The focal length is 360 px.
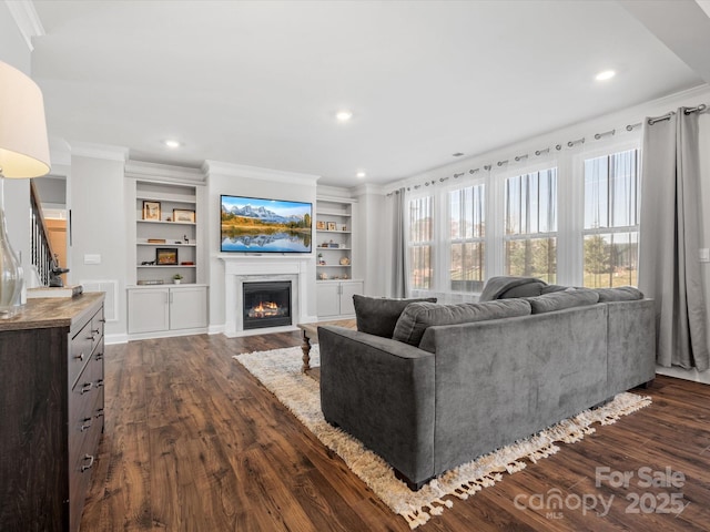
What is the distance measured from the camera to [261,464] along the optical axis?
194 cm

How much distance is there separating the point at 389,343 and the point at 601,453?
1.35 meters

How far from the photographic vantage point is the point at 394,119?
380 cm

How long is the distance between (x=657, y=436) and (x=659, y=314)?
1.55 metres

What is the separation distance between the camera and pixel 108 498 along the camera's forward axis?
166 cm

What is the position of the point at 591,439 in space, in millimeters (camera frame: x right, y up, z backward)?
(1417, -1039, -2172)

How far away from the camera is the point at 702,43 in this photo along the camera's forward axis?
6.93 feet

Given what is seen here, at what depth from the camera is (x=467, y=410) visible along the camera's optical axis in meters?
1.81

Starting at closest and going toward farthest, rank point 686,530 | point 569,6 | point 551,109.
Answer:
point 686,530 → point 569,6 → point 551,109

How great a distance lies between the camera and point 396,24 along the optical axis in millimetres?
2287

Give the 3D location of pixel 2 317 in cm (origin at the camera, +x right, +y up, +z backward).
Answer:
(-115, -17, -118)

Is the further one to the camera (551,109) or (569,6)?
(551,109)

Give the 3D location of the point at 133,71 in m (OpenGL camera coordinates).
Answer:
(-1.73, 1.52, -2.83)

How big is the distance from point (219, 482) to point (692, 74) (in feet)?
14.4

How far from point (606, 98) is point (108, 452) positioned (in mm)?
4711

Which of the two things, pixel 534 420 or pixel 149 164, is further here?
pixel 149 164

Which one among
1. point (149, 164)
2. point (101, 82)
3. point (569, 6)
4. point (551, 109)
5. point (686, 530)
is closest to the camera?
point (686, 530)

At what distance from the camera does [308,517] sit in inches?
60.4

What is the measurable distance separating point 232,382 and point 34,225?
2.52 metres

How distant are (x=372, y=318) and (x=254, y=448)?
1017 mm

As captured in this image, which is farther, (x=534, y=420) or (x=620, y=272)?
(x=620, y=272)

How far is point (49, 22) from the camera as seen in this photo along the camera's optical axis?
2270 millimetres

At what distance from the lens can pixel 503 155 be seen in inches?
188
